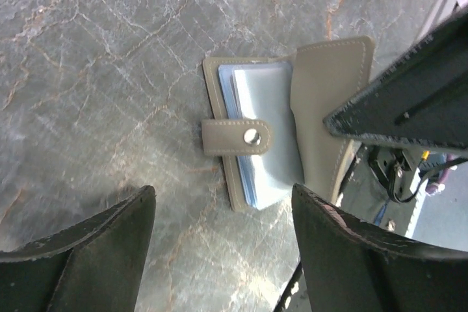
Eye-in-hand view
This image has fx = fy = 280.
How far must the fingertips go to be at the strap in millimeters? A rough figure will do. Use a full sentence.

From the end effector fingertips to the strap it is 35 millimeters.

The holder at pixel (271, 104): left or right of the hand? Use a full sentence.

To center on the holder, the arm must translate right.

How far ahead of the fingertips is the holder, measured along the gripper's pointing direction in millimeters? A rough figure will do. Use a full sentence.

The axial distance from the jaws to the holder is 69 millimeters.

